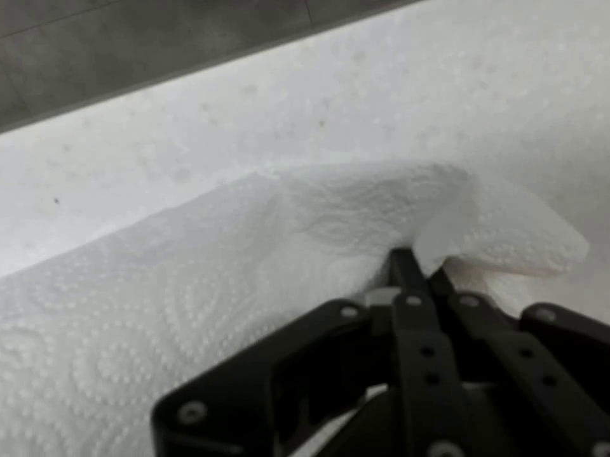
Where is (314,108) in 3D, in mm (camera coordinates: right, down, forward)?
(3, -38, 146)

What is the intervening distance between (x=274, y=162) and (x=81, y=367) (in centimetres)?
8.5

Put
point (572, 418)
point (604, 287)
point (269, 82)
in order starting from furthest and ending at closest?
1. point (604, 287)
2. point (269, 82)
3. point (572, 418)

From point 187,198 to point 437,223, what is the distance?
0.272 feet

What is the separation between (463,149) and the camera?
15.4cm

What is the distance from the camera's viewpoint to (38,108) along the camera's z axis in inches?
40.58

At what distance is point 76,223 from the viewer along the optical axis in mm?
156

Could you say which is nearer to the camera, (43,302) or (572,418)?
(572,418)

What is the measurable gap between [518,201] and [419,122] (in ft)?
0.143

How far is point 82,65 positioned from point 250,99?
1.005 meters

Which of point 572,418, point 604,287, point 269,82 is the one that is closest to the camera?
point 572,418

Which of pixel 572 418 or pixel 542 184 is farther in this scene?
pixel 542 184

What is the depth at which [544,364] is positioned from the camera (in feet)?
0.301

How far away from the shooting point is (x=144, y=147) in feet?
0.484

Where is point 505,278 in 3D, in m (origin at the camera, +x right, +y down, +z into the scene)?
(0.073, 0.018, 0.167)

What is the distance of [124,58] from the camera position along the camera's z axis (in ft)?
3.252

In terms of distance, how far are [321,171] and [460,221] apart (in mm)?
49

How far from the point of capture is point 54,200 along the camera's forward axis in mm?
153

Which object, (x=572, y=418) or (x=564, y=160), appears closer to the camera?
(x=572, y=418)

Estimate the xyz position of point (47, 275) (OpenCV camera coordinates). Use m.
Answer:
(-0.083, 0.015, 0.157)

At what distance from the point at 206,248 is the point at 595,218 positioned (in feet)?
0.465

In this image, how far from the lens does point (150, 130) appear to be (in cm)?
14.6

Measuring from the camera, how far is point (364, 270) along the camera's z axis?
0.515 feet
